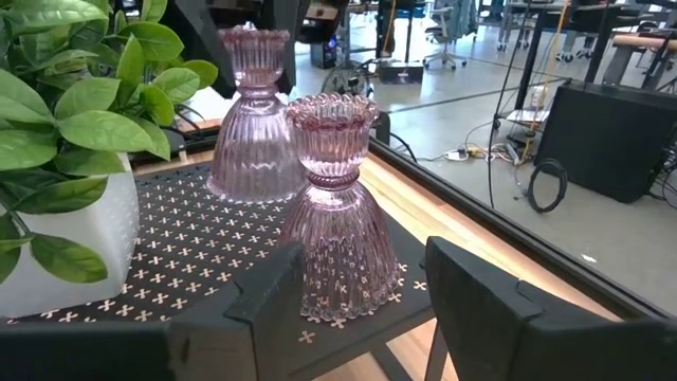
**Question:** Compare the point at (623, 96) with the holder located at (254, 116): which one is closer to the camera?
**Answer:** the holder located at (254, 116)

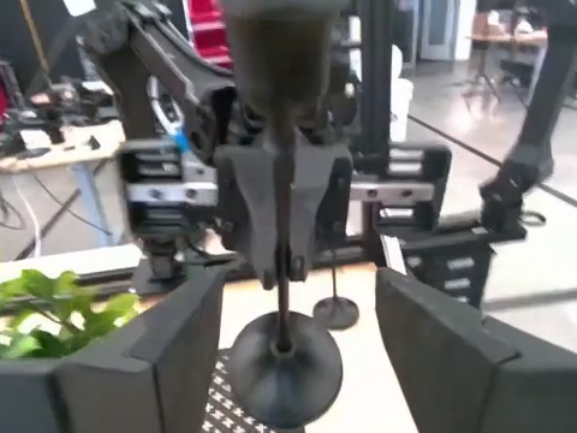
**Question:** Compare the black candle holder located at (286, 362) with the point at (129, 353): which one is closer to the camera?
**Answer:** the point at (129, 353)

